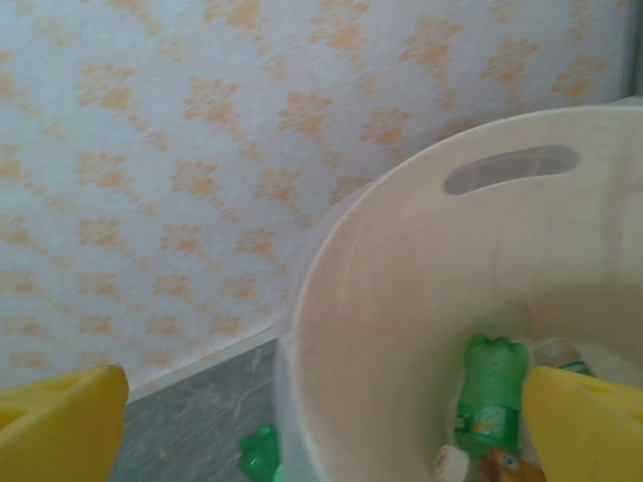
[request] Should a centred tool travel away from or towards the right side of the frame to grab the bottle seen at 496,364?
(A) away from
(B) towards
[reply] B
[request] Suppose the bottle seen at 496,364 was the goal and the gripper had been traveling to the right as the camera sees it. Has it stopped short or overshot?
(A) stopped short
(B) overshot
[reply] A
